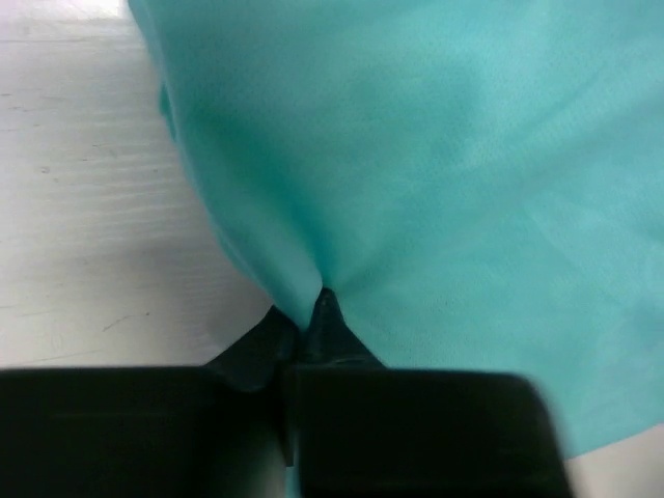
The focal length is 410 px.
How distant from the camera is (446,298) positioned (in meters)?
0.163

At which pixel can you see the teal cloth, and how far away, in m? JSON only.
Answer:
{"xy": [436, 156], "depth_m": 0.132}

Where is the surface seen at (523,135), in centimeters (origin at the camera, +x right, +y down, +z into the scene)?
(6.7, -4.0, 13.7)

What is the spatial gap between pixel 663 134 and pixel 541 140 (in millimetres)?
53

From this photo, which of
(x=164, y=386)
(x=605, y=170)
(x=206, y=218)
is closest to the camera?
(x=164, y=386)

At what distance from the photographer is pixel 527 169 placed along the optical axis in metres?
0.142

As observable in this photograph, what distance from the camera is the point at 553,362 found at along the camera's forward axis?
194mm

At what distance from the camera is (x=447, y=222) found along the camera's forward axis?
14.3 centimetres

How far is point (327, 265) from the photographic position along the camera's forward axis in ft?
0.453

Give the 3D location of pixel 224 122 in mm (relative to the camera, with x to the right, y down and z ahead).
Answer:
(-28, -36, 114)

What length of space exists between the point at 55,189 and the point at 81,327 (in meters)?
0.047

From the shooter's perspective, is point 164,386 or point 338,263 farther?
point 338,263

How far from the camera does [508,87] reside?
12.9 centimetres

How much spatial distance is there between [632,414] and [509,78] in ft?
0.676

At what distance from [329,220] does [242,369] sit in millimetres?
66

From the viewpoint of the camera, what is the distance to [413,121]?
0.126 metres

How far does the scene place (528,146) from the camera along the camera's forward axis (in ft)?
0.455
